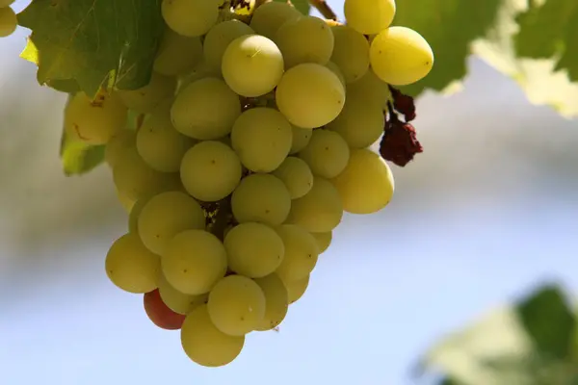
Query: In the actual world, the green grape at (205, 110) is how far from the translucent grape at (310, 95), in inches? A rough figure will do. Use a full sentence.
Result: The real-world distance between the green grape at (205, 110) and the translucent grape at (310, 95) is approximately 1in.
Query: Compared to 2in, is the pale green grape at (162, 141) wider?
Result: Nope.
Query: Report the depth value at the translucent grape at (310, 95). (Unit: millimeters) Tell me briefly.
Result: The depth of the translucent grape at (310, 95) is 308mm.
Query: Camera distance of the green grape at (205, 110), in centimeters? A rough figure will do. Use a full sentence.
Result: In this image, the depth of the green grape at (205, 110) is roughly 31cm.
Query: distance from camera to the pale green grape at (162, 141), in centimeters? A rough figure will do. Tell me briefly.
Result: The depth of the pale green grape at (162, 141) is 32cm.
